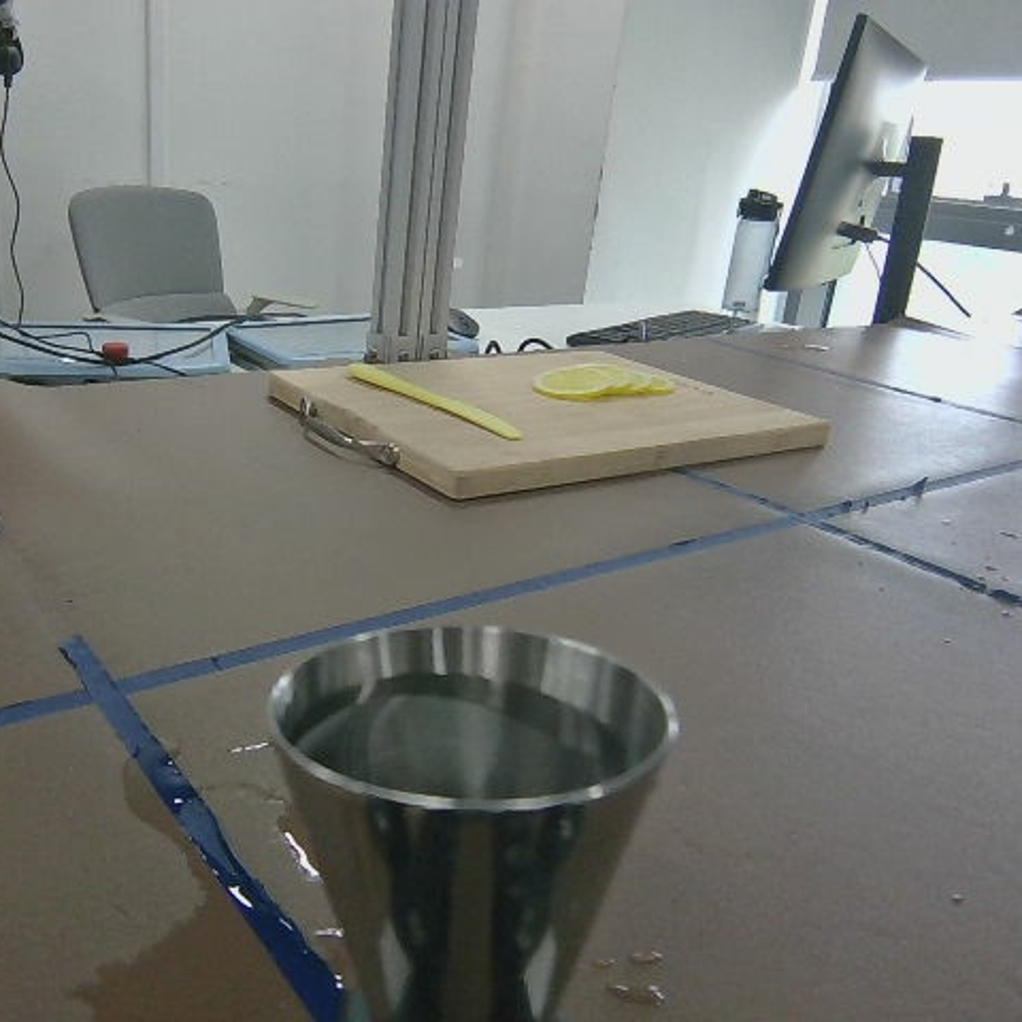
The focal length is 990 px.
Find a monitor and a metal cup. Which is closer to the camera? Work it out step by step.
Monitor: pixel (863, 139), depth ≈ 127.9 cm
Metal cup: pixel (433, 761), depth ≈ 20.7 cm
Compare the depths: 20.7 < 127.9
Closer: metal cup
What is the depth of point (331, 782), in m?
0.164
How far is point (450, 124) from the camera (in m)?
0.776
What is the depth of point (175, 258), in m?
2.362
